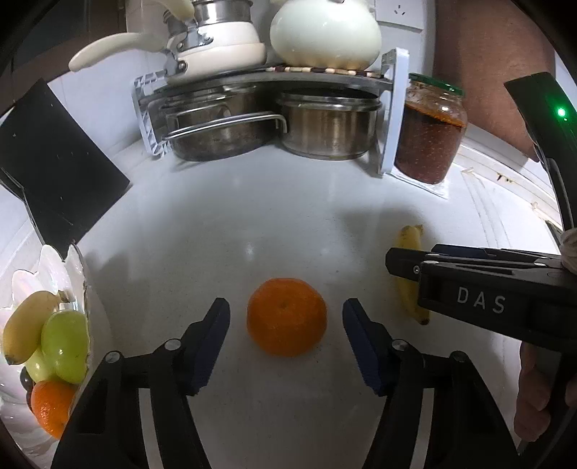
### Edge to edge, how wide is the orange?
Close to 45 mm.

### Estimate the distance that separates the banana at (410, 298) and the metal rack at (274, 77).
Around 260 mm, point to point.

